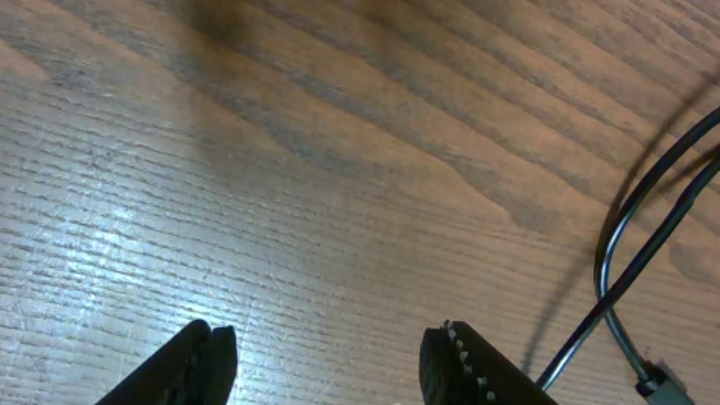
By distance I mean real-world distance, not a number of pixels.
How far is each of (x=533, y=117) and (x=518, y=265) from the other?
0.190 feet

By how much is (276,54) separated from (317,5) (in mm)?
20

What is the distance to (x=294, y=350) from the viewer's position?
0.183 metres

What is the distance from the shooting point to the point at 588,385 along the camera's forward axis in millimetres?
230

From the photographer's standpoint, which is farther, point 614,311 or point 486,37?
point 614,311

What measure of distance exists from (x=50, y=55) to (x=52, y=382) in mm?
107

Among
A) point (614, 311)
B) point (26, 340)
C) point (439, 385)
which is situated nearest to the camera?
point (439, 385)

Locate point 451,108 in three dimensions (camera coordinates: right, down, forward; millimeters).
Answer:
(31, -32, 171)

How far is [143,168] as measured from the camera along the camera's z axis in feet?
0.489

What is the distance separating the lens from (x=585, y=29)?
0.176m

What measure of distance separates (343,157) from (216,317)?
2.78 inches

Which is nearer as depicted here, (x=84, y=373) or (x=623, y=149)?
(x=84, y=373)

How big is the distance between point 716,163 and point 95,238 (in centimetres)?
23.8

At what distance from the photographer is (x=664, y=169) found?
0.204 metres

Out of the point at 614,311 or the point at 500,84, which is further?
the point at 614,311

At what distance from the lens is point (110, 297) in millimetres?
158

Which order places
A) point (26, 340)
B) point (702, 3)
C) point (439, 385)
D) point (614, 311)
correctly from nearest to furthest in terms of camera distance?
point (439, 385)
point (26, 340)
point (702, 3)
point (614, 311)

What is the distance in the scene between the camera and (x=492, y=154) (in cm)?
18.1

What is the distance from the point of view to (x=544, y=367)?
0.718ft

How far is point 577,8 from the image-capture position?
0.173m

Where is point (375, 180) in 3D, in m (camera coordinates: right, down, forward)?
(0.005, -0.008, 0.171)

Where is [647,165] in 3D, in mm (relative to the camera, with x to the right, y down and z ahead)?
(113, -15, 201)

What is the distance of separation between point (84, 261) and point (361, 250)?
0.092m
